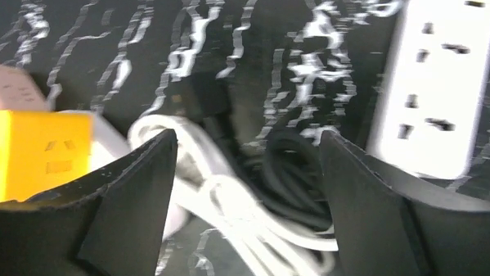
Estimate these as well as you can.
how far till the fingertips are even with the beige socket cube
[cm] Roughly is fine. Tell me briefly.
Answer:
About 9 centimetres.
how far till the fingertips are even with the white power strip @ (425, 119)
[cm] Roughly is fine. Tell me briefly.
Answer:
About 3 centimetres.
How far left or right should I steer the arm to line up with the white power strip @ (425, 119), in cm? Roughly is fine. Tell me briefly.
Answer:
Probably 11 centimetres right.
Left of the end effector or right of it, where's the beige socket cube? Answer in a sentence.
Answer:
That's left.
